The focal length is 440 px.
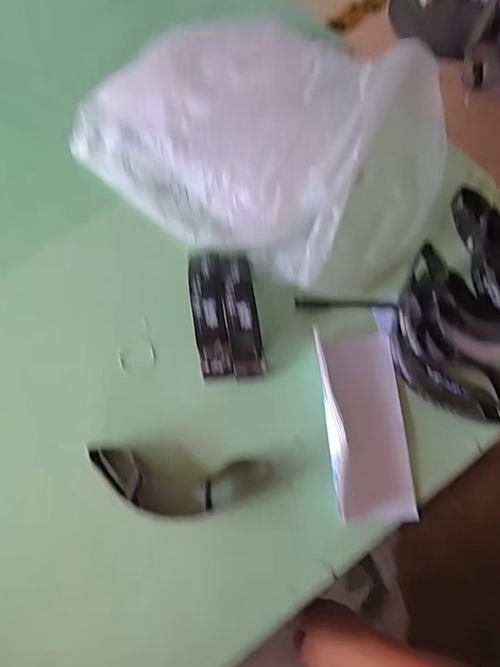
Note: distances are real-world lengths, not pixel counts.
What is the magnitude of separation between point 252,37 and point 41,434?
573 mm

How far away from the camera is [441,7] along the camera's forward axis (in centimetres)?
147.4

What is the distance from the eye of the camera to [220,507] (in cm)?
47.0

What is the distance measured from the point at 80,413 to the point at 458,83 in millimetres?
1579

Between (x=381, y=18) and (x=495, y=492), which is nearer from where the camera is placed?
(x=495, y=492)

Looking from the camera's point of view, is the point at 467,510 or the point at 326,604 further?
the point at 467,510

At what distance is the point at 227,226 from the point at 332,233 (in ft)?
0.473

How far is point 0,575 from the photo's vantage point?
19.73 inches

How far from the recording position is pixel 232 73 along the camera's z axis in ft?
1.736

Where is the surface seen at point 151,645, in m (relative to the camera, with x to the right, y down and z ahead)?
(-0.124, 0.394, 0.553)

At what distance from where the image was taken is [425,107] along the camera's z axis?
0.534m

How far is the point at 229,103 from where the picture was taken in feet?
1.710

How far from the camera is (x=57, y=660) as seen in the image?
50.8 cm

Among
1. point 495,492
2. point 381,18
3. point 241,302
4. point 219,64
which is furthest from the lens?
point 381,18

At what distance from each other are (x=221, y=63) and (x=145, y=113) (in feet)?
0.364

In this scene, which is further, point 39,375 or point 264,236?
point 39,375

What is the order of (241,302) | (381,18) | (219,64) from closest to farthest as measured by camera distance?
(241,302), (219,64), (381,18)

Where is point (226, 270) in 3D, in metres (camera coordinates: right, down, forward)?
(-0.027, -0.072, 0.501)

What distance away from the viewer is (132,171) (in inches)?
22.33

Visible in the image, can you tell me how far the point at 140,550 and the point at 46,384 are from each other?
0.259 meters

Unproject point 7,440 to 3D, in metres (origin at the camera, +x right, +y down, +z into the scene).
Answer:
(-0.302, 0.133, 0.543)

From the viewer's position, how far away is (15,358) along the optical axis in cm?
56.3

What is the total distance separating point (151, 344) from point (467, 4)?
1.626 metres
